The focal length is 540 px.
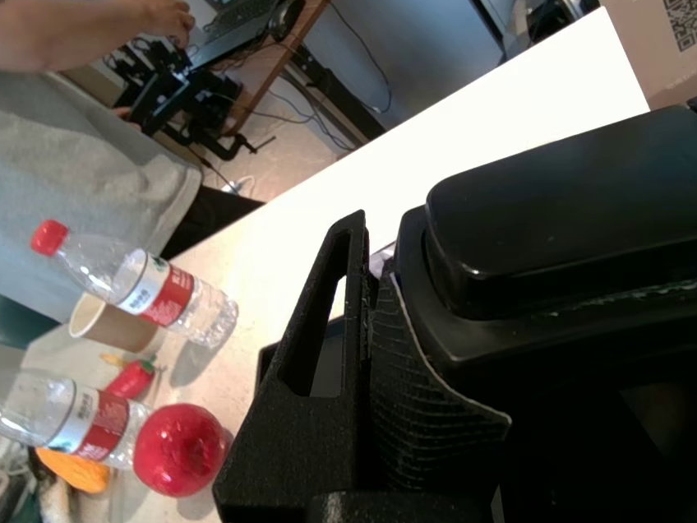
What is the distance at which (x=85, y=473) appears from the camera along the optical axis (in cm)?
59.1

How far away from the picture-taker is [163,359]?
26.12 inches

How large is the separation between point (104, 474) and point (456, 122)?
0.530 metres

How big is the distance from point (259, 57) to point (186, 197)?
18.93 inches

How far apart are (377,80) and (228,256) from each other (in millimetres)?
1279

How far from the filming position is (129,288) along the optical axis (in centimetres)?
52.8

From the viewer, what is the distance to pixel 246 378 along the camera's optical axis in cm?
53.9

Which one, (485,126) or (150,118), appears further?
(150,118)

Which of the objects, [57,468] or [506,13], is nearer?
[57,468]

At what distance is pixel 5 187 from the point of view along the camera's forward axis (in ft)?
2.394

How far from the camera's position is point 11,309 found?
1.397 m

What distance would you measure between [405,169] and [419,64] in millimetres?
1378

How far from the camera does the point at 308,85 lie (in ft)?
4.821

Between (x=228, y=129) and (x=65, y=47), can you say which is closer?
(x=65, y=47)

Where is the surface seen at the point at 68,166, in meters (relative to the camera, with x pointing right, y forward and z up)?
(-0.393, 0.761, 0.134)

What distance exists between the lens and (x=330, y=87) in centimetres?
146.6

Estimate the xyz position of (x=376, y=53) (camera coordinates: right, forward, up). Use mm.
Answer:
(93, 1732, 683)
